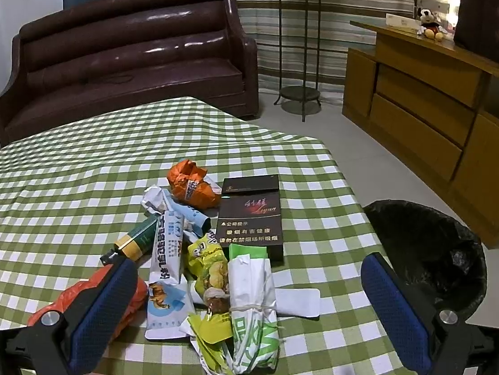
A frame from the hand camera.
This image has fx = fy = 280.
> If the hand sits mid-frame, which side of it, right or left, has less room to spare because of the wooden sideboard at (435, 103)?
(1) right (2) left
(1)
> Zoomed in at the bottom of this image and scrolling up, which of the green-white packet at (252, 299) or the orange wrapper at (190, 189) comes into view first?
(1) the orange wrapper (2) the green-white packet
(2)
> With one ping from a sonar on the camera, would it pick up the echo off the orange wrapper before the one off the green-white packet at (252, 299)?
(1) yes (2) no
(2)
